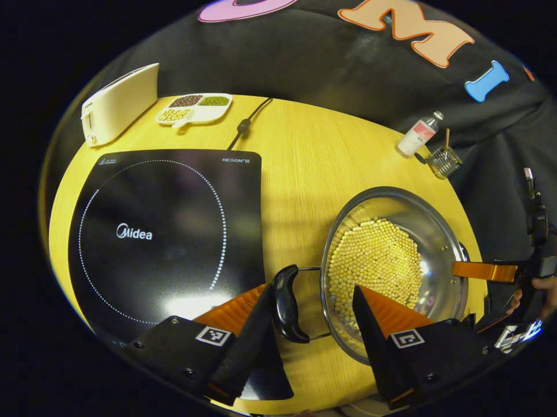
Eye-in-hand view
Operator: What depth does the camera see the divided dish at x=193, y=107 at in cm? Number only.
Robot: 34.3
Operator: What depth does the camera see the black side handle at x=285, y=304 at in cm? Number only.
Robot: 12.2
Operator: What depth does the camera see the induction cooktop at x=161, y=229 at in cm? Number only.
Robot: 16.1
Operator: What depth does the camera see the spot at x=318, y=154 at in cm? Number only.
Robot: 35.3
Operator: What depth does the camera see the spot at x=213, y=313 at in cm? Number only.
Robot: 9.2
Operator: What depth does the camera see the spot at x=452, y=222 at in cm? Number only.
Robot: 35.8
Operator: does the camera sit more than 22 centimeters from the spot at x=250, y=138
Robot: yes
Operator: Where along the depth axis is the spot at x=423, y=212, counting from the camera in cm? Number only.
Robot: 23.0
